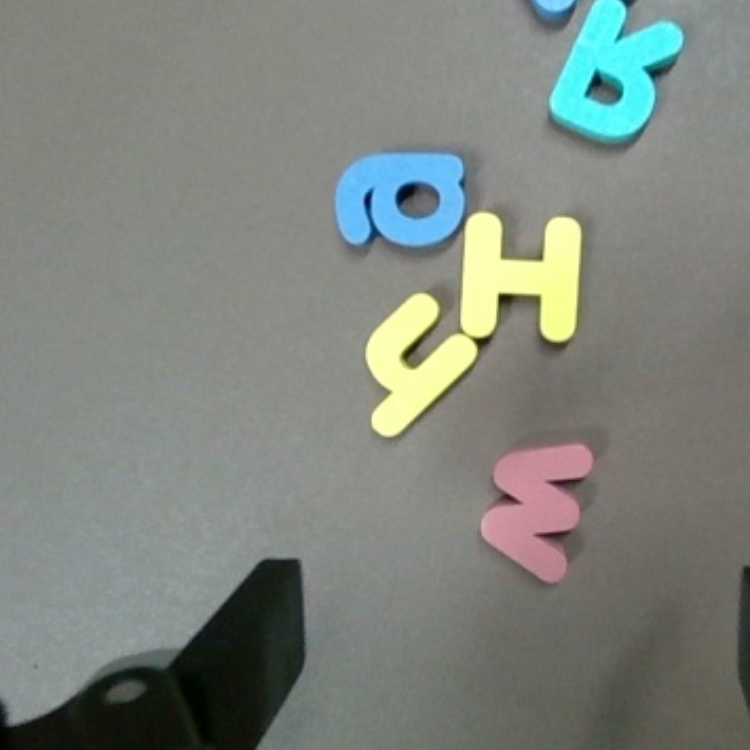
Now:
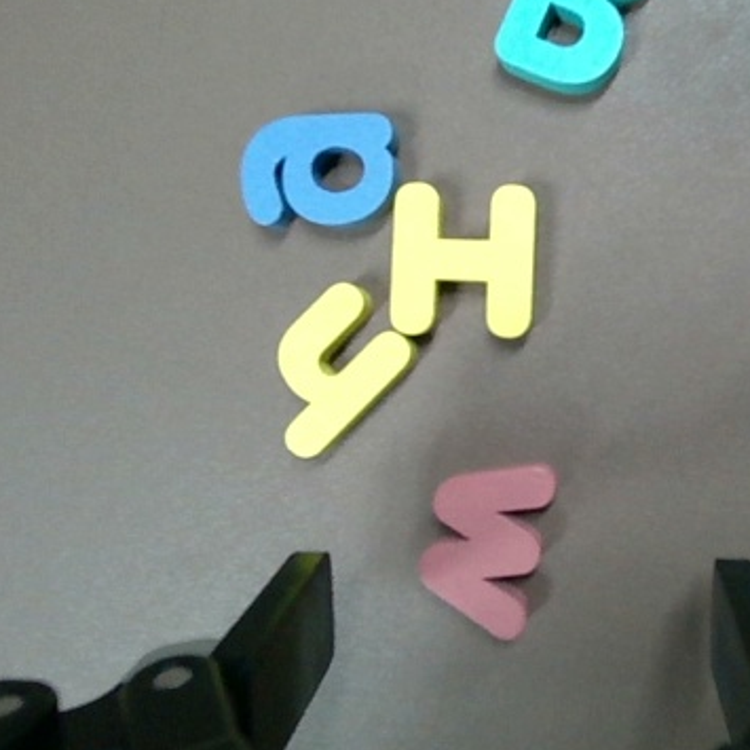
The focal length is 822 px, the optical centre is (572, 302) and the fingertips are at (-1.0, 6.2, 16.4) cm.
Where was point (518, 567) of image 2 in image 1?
[561, 525]
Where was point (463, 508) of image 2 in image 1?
[518, 478]
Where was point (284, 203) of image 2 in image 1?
[372, 227]
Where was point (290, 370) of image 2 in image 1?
[376, 365]
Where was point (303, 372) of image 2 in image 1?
[386, 367]
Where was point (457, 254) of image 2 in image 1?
[516, 272]
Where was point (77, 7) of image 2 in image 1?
[189, 49]
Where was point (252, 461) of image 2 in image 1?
[339, 439]
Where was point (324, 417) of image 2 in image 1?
[403, 403]
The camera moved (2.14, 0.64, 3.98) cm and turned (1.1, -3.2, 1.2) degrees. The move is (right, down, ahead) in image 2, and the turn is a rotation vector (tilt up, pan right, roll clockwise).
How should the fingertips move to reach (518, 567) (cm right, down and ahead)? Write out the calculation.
In image 1: (561, 525)
Lens distortion: small
Corrected for the turn = (561, 525) rotated by (-1.1, 3.2, -1.2) degrees = (612, 542)
Disparity in x = 612 − 518 = 94 px
Pixels from centre = 612 − 572 = 40 px
Depth = (focal length × move right − pixels from centre × move ahead) / disparity = (822 × 2.14 − 40 × 3.98) / 94 = (1759.08 − 159.2) / 94 = 1599.88 / 94 = 17.0 cm
Right of the camera = (x − centre x) × depth / focal length = (518 − 572) × 17.0 / 822 = -1.1 cm
Down from the camera = (y − centre y) × depth / focal length = (567 − 302) × 17.0 / 822 = 5.5 cm
From the fingertips = (right, down, depth) − fingertips = (-1.1, 5.5, 17.0) − (-1.0, 6.2, 16.4) = (-0.1, -0.7, 0.6) cm
Would closing now pinch that exact spot? maybe
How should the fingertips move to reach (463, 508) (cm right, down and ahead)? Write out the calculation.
In image 1: (518, 478)
Lens distortion: small
Corrected for the turn = (518, 478) rotated by (-1.1, 3.2, -1.2) degrees = (568, 495)
Disparity in x = 568 − 463 = 105 px
Pixels from centre = 568 − 572 = -4 px
Depth = (focal length × move right − pixels from centre × move ahead) / disparity = (822 × 2.14 − (-4) × 3.98) / 105 = (1759.08 − (-15.92)) / 105 = 1775 / 105 = 16.9 cm
Right of the camera = (x − centre x) × depth / focal length = (463 − 572) × 16.9 / 822 = -2.2 cm
Down from the camera = (y − centre y) × depth / focal length = (508 − 302) × 16.9 / 822 = 4.2 cm
From the fingertips = (right, down, depth) − fingertips = (-2.2, 4.2, 16.9) − (-1.0, 6.2, 16.4) = (-1.2, -2.0, 0.5) cm
Would closing now pinch that exact spot? no
